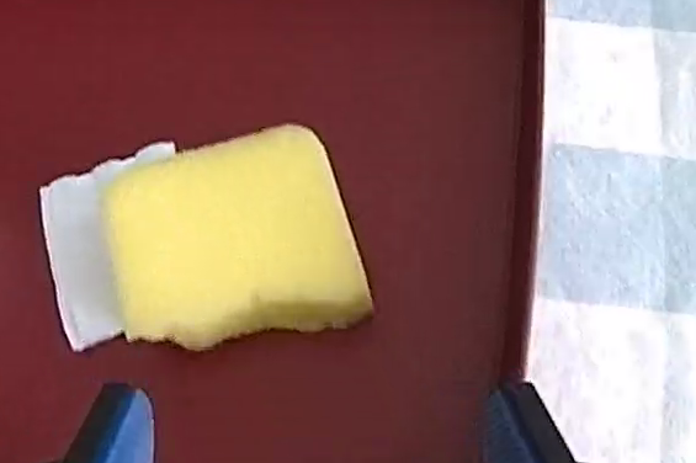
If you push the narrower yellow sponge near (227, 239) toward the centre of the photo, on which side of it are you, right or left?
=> Left
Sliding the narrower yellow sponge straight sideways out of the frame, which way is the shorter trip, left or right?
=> Left
